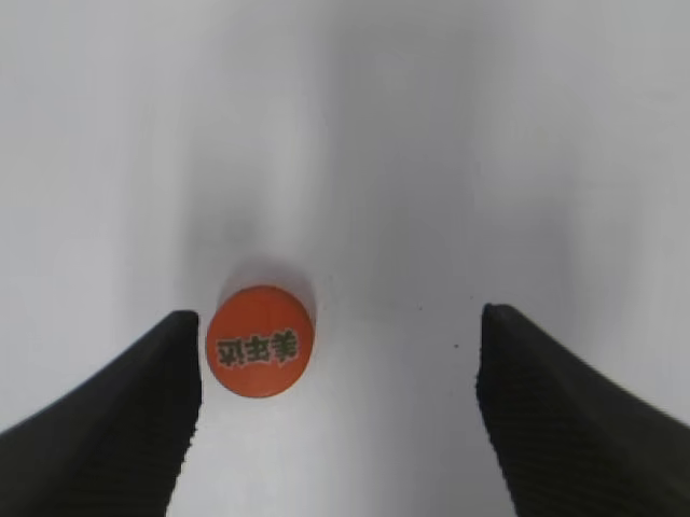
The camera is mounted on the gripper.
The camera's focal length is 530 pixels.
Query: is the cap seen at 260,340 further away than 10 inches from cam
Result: no
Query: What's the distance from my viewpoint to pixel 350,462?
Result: 6.1 inches
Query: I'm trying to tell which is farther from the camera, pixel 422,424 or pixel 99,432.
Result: pixel 422,424
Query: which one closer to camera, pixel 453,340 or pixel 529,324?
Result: pixel 529,324
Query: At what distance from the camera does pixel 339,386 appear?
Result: 6.0 inches
